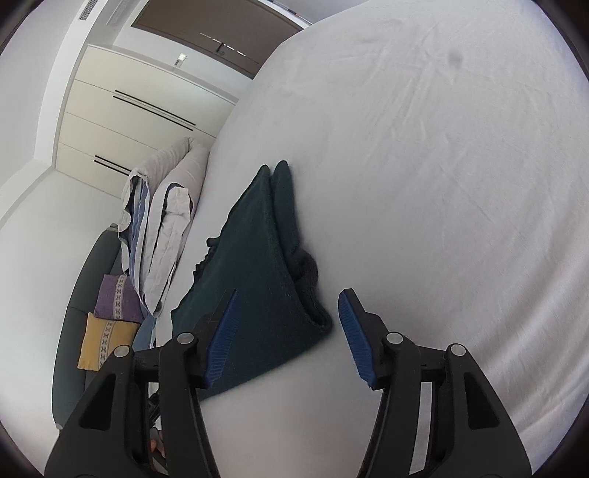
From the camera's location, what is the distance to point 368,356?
0.074 metres

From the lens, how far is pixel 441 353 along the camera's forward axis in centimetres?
6.7

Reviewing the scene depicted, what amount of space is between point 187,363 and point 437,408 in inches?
3.57

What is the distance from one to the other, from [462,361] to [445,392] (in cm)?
1.3

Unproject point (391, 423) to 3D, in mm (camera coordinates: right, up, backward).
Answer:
(28, -52, -44)

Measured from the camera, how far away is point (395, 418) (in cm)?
4.5

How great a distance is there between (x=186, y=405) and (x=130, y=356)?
0.033m

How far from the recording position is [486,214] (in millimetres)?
95

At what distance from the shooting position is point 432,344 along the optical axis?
0.095 meters

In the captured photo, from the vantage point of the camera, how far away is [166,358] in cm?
6.1

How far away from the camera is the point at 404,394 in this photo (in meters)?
0.052

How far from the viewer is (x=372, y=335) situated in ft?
0.267

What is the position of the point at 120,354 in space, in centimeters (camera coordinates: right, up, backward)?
(-6.6, -4.3, -5.9)

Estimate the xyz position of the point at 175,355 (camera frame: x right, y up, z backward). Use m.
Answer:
(-0.041, -0.040, -0.063)

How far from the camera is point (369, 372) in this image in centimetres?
6.9
